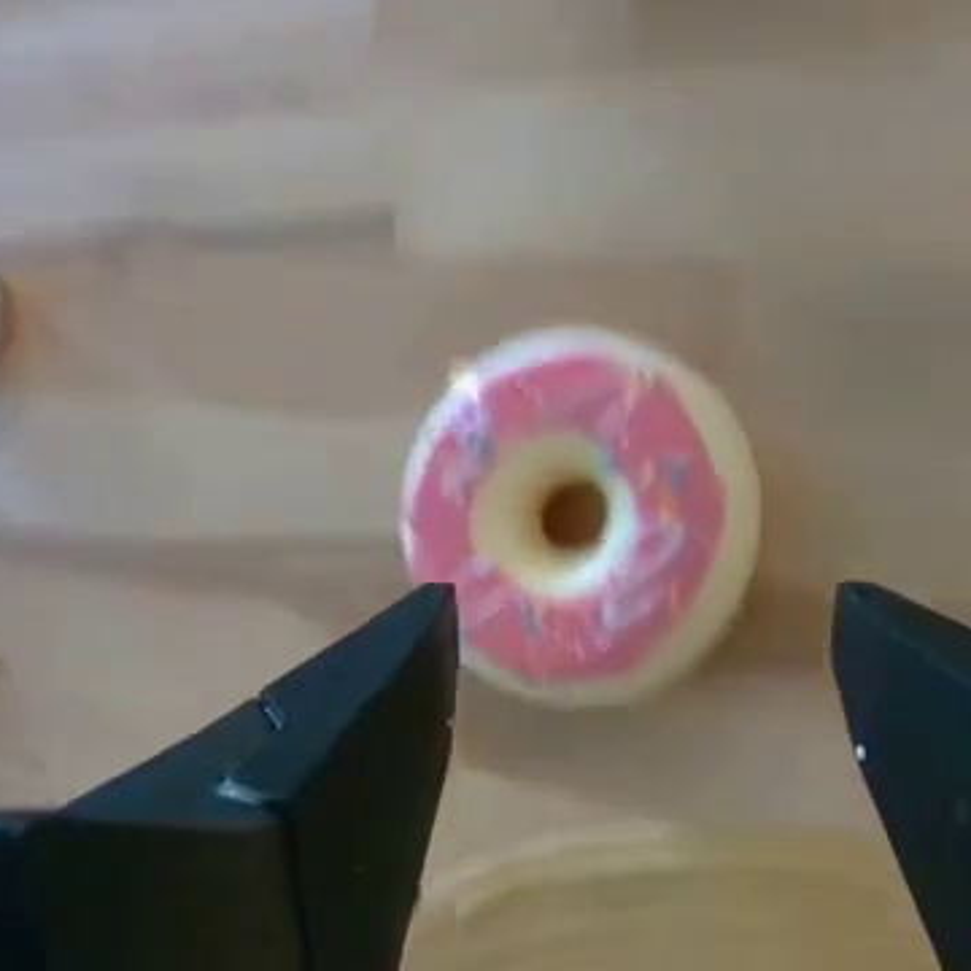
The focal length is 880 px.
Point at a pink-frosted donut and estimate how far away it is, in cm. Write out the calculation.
Location: (575, 416)
Endpoints: (579, 330), (579, 705)
Size in the image = 705 - 330 = 375 px
Actual size ≈ 8.7 cm
Depth = focal length * actual size / size in the image = 880 * 8.7 / 375 = 20.4 cm
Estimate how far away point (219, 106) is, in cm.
27.5
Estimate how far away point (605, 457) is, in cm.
20.2
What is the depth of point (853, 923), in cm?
19.2
